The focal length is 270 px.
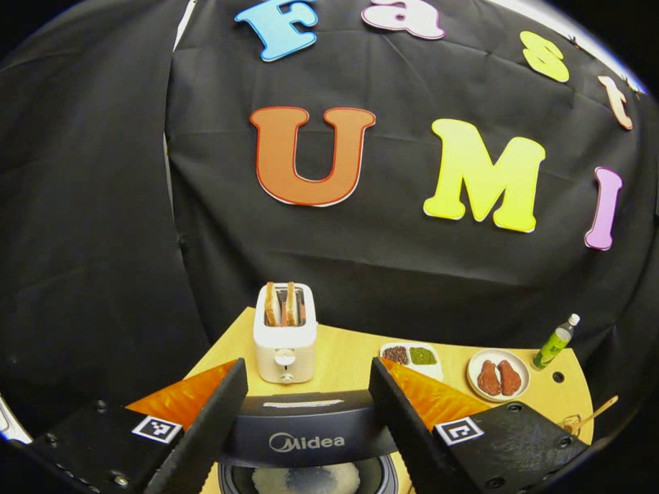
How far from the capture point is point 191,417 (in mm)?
72

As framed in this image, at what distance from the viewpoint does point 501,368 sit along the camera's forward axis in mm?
486

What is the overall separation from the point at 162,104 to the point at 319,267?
2.321 feet

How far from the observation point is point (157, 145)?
1.844 feet

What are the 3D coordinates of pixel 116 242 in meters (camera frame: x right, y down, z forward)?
(-0.560, -0.020, 0.523)

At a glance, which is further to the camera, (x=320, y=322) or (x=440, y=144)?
(x=320, y=322)

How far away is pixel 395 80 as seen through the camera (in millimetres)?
508

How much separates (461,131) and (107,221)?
3.019 feet

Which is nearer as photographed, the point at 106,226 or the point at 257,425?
the point at 257,425

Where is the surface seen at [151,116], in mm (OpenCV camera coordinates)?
(-481, -418, 509)

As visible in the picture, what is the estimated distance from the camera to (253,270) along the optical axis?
73.7 centimetres

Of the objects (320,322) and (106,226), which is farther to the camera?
(320,322)

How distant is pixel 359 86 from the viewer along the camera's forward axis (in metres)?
0.530

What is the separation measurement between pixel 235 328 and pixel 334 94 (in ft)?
2.331

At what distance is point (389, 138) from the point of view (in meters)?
0.570

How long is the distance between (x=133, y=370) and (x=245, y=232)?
25.71 inches

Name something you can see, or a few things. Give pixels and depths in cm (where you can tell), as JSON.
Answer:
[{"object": "small divided dish", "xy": [409, 355], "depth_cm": 55.4}, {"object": "black rice cooker", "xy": [308, 483]}, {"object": "white toaster", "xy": [286, 333], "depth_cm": 41.3}]

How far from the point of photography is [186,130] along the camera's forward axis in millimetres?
597
